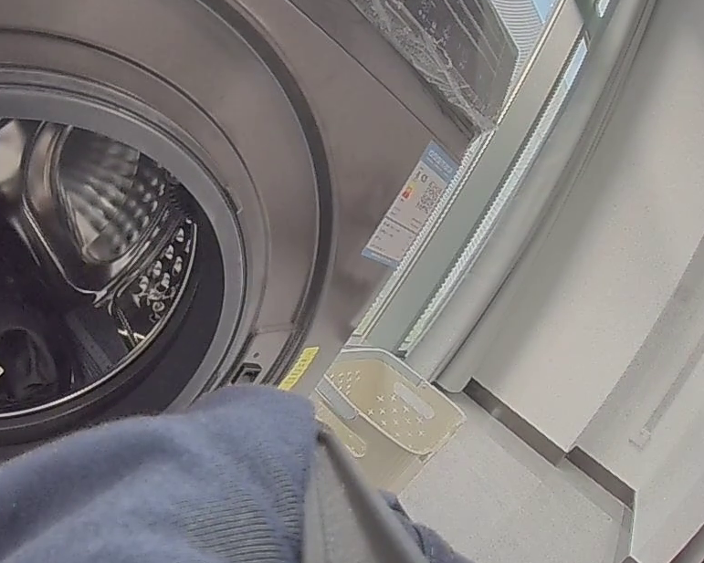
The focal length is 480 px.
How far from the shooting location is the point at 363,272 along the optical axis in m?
0.415

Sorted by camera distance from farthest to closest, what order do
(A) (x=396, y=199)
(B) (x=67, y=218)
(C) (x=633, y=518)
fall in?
(C) (x=633, y=518) → (B) (x=67, y=218) → (A) (x=396, y=199)

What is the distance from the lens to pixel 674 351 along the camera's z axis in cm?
213.0

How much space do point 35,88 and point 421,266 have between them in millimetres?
2051

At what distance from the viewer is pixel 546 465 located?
6.984 ft

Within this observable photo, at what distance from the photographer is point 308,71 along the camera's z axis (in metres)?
0.258

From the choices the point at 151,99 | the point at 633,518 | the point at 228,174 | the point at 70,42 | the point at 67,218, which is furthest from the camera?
the point at 633,518

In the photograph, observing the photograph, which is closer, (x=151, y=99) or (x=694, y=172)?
(x=151, y=99)

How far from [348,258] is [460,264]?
1.847 m

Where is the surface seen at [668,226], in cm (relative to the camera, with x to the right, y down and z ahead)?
(145.3, -18.5, 200.4)

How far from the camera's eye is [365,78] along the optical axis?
0.949ft

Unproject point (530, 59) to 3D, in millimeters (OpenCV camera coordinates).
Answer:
(839, -954, 1949)

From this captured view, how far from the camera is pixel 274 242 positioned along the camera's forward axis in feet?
1.095

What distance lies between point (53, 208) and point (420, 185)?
1.326ft

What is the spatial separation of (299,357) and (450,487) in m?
1.343

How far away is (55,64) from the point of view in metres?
0.172

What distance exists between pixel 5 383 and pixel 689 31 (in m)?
2.910

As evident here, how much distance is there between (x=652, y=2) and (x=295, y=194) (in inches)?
105.71

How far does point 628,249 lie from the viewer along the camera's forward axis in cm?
206.9

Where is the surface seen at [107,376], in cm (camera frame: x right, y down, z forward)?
(-21.3, 9.3, 39.2)

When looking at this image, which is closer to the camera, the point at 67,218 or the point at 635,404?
the point at 67,218

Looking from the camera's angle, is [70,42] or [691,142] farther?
[691,142]

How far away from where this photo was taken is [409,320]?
2.201 metres
